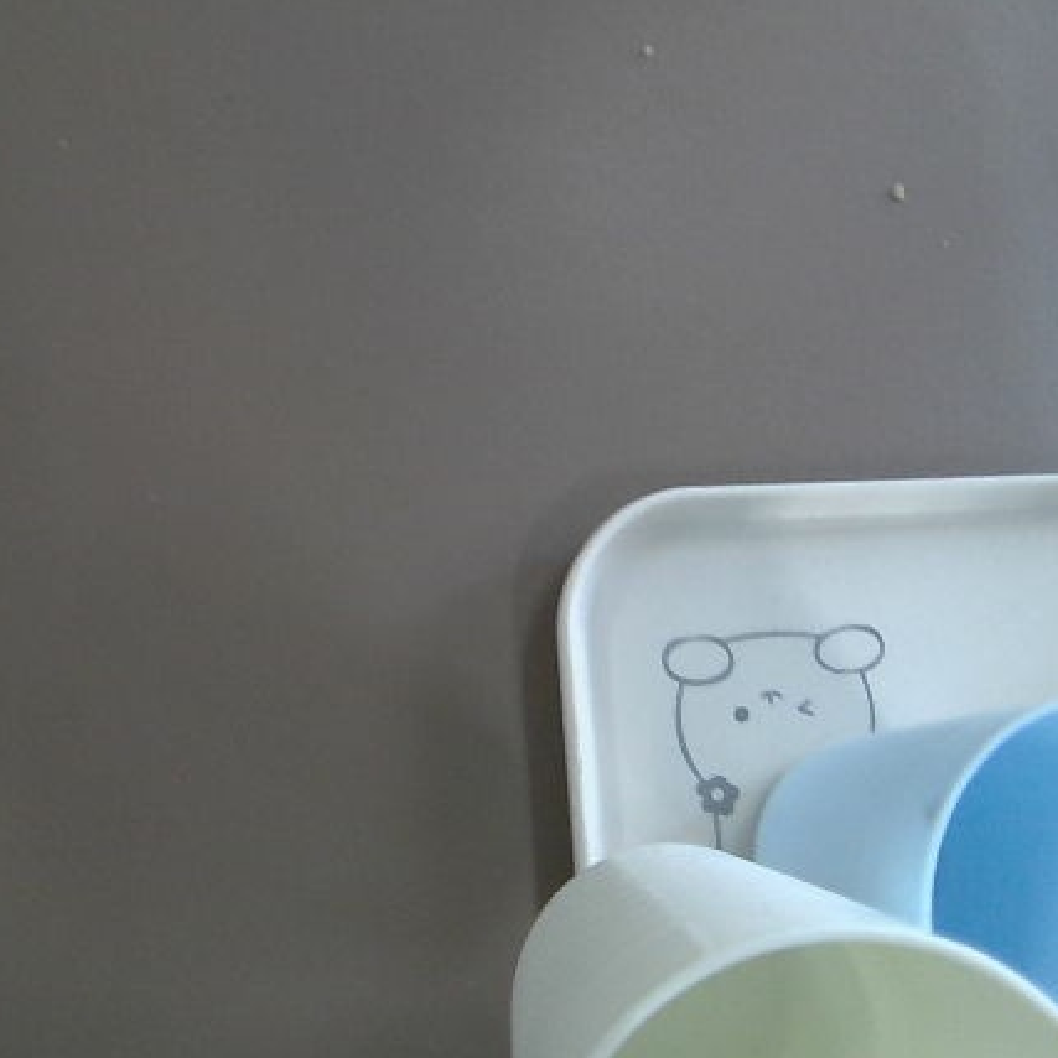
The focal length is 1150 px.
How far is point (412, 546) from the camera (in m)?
0.27
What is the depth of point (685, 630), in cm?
28.5
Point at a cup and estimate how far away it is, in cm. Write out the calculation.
Location: (841, 1039)
Edges: (514, 992), (1036, 992)
Size in pixels = 1036 - 514 = 522 px
Real size ≈ 9.1 cm
Distance = focal length * real size / size in pixels = 1150 * 9.1 / 522 = 20.0 cm
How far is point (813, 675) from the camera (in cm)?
29.1
